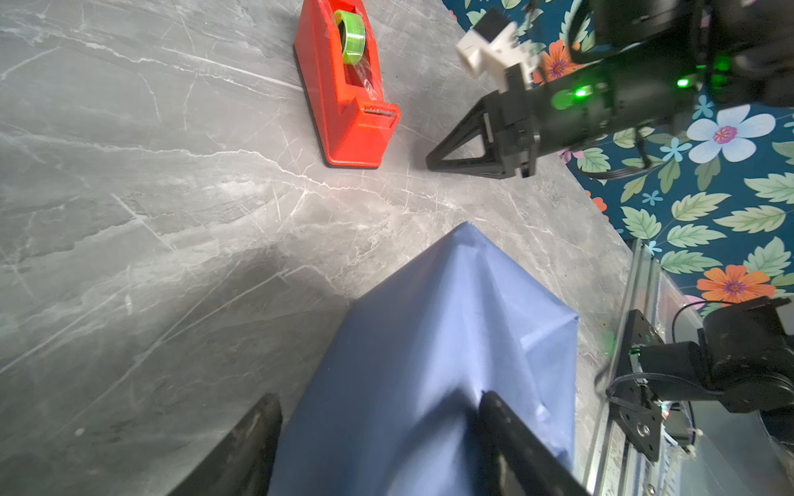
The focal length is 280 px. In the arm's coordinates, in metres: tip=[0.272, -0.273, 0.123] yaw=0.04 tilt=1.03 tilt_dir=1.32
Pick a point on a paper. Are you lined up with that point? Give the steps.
Paper: pixel (433, 365)
Spot straight below the gripper: (378, 410)
Gap right in the picture ≈ 0.013 m
Gap up in the picture ≈ 0.013 m
Picture right, in the arm's axes = (cos(yaw), sin(yaw)) = (cos(0.04), sin(0.04)) = (0.999, 0.040)
Picture up, in the arm's axes = (-sin(yaw), cos(yaw)) = (-0.040, 0.999)
Move = gap right · picture right + gap up · picture up = 0.013 · (0.999, 0.040) + 0.013 · (-0.040, 0.999) = (0.012, 0.014) m
Goal = tip + move = (0.272, -0.273) + (0.012, 0.014) = (0.284, -0.259) m
Distance to move = √(0.012² + 0.014²) = 0.018 m
Lined up (within 0.02 m)? 0.018 < 0.02, so yes
